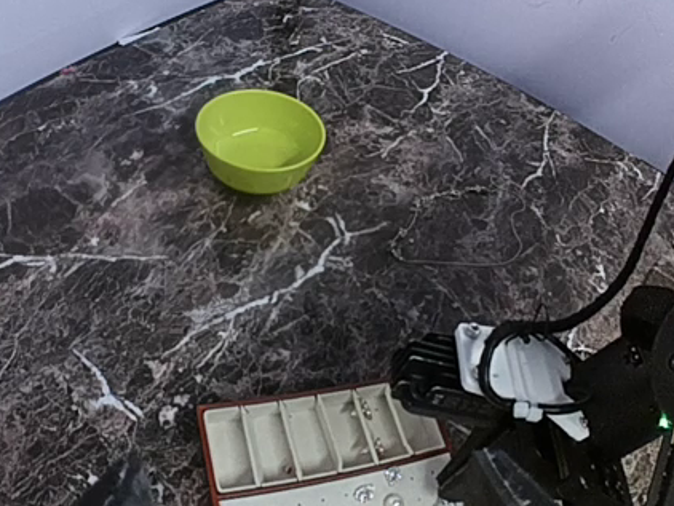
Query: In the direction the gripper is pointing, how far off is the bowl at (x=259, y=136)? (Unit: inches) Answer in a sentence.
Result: The remaining forward travel before the fingers are even with the bowl at (x=259, y=136) is 17.1 inches.
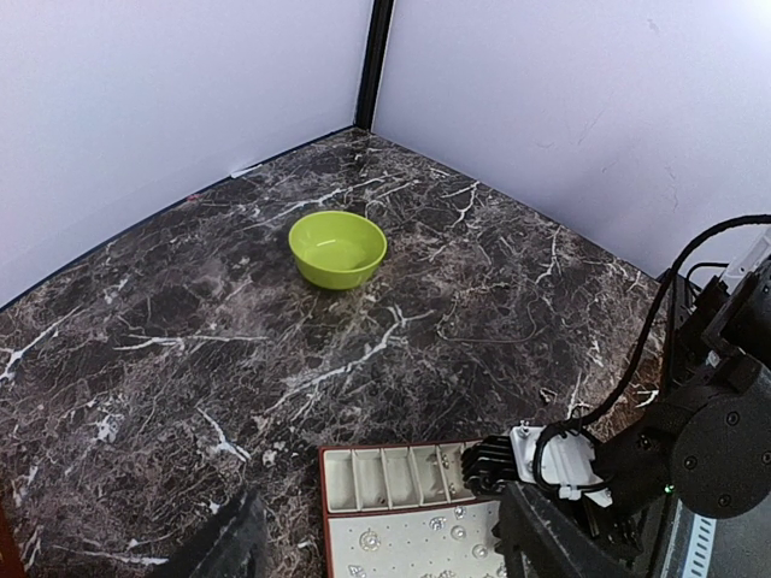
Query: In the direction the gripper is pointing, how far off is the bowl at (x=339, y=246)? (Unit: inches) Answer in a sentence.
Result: The remaining forward travel before the fingers are even with the bowl at (x=339, y=246) is 17.1 inches.
